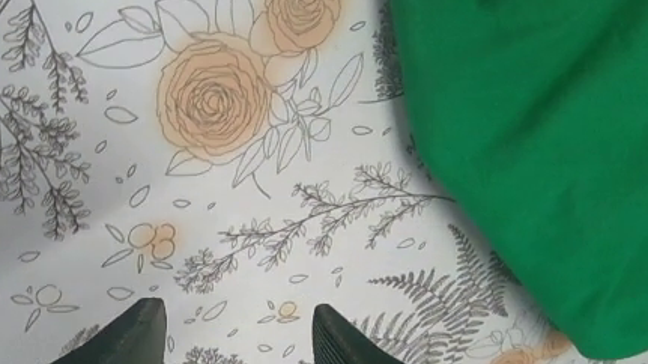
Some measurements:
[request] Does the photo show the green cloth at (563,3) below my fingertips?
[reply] No
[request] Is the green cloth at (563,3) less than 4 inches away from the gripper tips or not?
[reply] No
